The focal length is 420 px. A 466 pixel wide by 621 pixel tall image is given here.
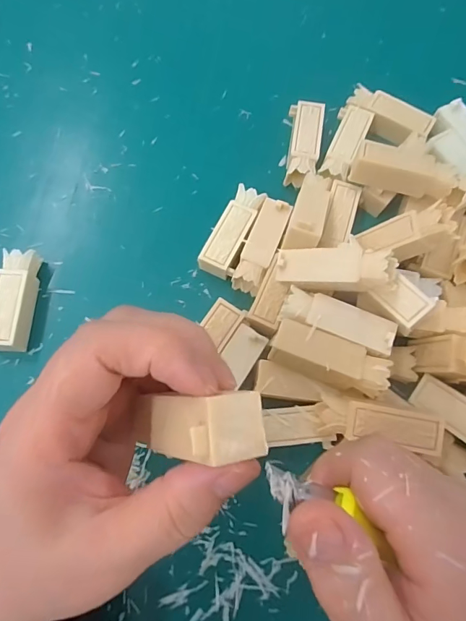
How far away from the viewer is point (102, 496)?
0.134 metres

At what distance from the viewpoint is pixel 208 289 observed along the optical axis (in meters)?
0.274

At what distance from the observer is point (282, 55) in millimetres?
330

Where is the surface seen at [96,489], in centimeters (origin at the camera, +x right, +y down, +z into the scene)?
(-4.3, 5.6, 13.4)

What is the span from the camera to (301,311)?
0.765 feet

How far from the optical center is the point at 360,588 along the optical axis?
0.403 feet

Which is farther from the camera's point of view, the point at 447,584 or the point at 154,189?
the point at 154,189

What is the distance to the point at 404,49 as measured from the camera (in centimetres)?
33.8

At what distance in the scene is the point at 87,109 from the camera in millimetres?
308

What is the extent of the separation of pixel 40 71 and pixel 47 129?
0.196 ft

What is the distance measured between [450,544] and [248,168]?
25.0cm

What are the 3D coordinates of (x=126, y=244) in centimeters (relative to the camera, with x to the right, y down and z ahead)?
(-7.2, -4.5, 28.1)

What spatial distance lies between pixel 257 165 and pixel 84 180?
12.5 cm

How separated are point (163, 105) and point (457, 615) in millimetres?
328

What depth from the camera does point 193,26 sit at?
13.13 inches

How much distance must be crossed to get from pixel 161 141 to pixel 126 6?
0.466ft

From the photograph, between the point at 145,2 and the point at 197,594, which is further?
the point at 145,2

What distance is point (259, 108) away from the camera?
0.316m

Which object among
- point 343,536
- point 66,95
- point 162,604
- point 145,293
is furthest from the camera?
point 66,95

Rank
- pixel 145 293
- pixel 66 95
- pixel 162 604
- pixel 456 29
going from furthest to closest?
pixel 456 29, pixel 66 95, pixel 145 293, pixel 162 604

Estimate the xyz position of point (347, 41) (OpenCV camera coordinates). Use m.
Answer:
(0.094, -0.222, 0.337)

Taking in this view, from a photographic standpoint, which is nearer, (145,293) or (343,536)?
(343,536)

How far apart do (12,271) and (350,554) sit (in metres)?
0.230
